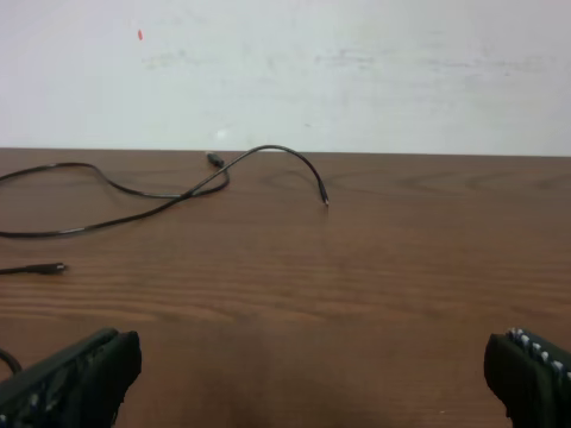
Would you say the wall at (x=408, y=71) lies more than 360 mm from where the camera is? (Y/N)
Y
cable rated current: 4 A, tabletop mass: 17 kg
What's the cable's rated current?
4 A
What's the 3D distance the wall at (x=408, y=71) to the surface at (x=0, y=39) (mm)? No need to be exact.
560 mm
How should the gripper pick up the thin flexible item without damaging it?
Grip it gently along its length and avoid yanking or sharply bending it near the ends.
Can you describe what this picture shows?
Black cables lie on a brown wood-grain surface in front of a pale wall, with dark gripper fingers at the lower left and right edges.
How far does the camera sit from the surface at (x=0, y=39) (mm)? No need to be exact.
546 mm
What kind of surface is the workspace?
It's a brown tabletop with a wood-grain look.
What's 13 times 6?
78
